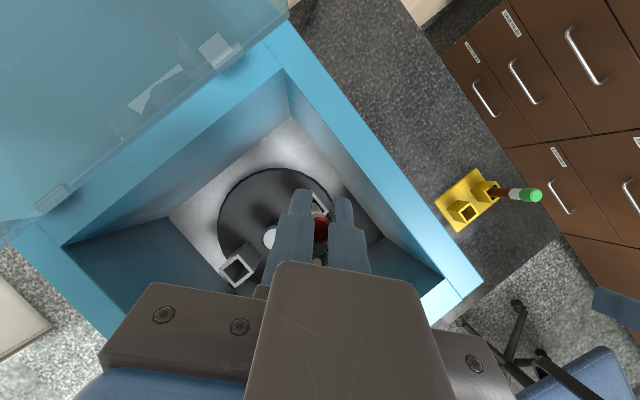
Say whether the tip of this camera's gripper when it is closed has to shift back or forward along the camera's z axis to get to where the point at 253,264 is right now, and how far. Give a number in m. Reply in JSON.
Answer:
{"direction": "forward", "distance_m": 0.079}

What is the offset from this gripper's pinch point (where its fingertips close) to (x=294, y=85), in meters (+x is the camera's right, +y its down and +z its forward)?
(-0.015, -0.078, 0.003)

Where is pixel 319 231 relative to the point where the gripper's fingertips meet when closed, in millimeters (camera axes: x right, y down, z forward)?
(1, 9, -23)

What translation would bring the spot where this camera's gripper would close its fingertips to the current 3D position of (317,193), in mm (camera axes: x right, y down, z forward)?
(-2, -14, 116)

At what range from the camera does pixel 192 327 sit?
60 millimetres

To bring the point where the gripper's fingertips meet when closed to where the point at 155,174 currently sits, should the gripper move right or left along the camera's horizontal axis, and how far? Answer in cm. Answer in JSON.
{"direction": "left", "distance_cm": 10.1}

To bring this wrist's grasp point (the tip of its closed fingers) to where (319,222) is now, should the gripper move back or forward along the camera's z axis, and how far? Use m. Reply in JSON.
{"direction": "back", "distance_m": 0.023}

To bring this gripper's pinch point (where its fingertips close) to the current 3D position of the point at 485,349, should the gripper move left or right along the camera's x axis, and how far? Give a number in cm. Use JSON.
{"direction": "right", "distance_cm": 4.7}

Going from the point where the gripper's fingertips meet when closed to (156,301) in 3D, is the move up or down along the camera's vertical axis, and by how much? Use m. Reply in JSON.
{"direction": "down", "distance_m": 0.017}

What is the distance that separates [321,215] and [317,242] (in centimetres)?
1.6

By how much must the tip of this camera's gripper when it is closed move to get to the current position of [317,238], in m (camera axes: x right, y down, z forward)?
(0.000, 0.013, -0.022)

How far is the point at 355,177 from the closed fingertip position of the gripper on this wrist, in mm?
57

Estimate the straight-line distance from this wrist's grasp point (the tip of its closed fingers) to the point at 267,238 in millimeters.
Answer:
87

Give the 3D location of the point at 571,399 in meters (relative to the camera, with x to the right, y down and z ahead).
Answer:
(0.852, 0.676, 0.881)

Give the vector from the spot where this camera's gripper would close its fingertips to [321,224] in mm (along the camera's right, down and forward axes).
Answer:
(2, 5, -23)

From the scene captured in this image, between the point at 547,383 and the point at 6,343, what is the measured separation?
2.027m

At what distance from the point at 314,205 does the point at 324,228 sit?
7.1cm

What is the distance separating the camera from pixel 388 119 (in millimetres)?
367

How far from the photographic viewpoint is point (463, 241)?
39.1cm

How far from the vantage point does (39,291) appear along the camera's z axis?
1.177 meters
